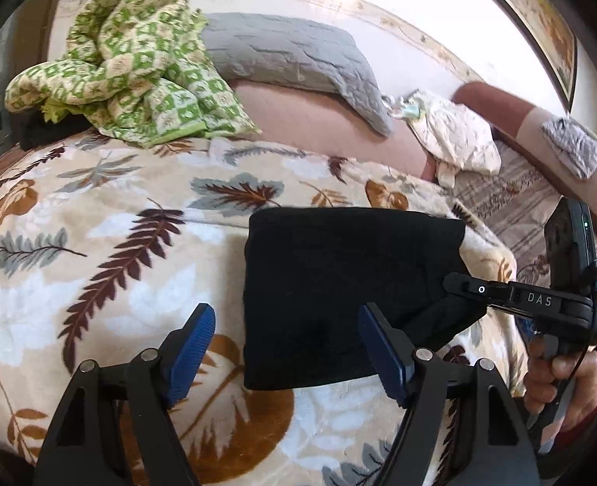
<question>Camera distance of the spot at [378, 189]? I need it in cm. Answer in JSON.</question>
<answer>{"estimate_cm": 48.7}</answer>
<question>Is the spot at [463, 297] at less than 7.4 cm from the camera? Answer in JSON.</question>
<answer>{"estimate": false}</answer>
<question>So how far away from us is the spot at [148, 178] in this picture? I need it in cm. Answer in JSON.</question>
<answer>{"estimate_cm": 28.7}</answer>
